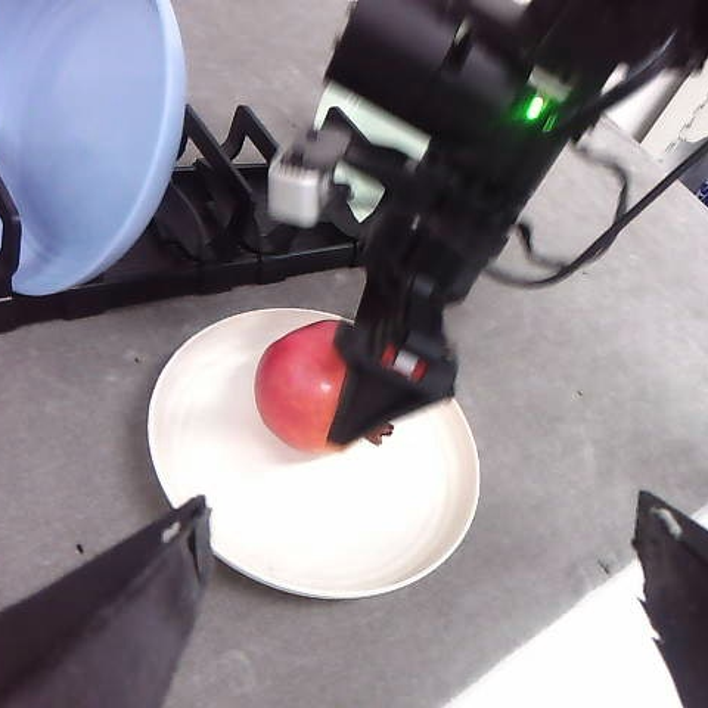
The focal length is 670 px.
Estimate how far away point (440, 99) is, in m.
0.270
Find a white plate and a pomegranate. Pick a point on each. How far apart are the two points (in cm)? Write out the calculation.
White plate: pixel (357, 522), depth: about 40.4 cm
Pomegranate: pixel (303, 369), depth: about 37.2 cm
Offset across the image: about 9.7 cm
Depth offset = 40.4 - 37.2 = 3.2 cm
Total distance = sqrt(offset across the image^2 + depth offset^2) = sqrt(9.7^2 + 3.2^2) = 10.2 cm
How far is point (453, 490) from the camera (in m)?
0.443
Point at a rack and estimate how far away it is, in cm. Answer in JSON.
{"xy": [210, 239], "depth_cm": 47.4}
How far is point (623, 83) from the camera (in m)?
0.258
